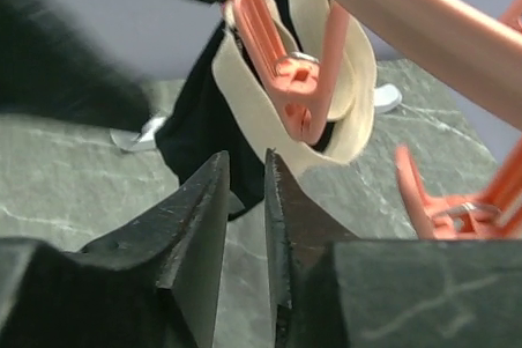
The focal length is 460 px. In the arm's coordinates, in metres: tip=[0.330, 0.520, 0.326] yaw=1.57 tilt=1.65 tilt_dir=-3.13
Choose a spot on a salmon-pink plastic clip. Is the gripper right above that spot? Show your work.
Salmon-pink plastic clip: pixel (281, 69)
Going straight down, the gripper lands: below the image
Gap right in the image ≈ 0.008 m
Gap up in the image ≈ 0.020 m
Image right, in the arm's axes = (cos(yaw), sin(yaw)) = (cos(1.57), sin(1.57)) = (0.001, 1.000)
Image up, in the arm's axes = (-sin(yaw), cos(yaw)) = (-1.000, 0.001)
Move = gap right × image right + gap up × image up = 0.008 × (0.001, 1.000) + 0.020 × (-1.000, 0.001) = (-0.020, 0.008) m
Goal = tip + move = (0.330, 0.520) + (-0.020, 0.008) = (0.310, 0.528) m
Length of the move = √((-0.020)² + 0.008²) = 0.022 m
Lined up (within 0.02 m)? 0.022 ≥ 0.02, so no
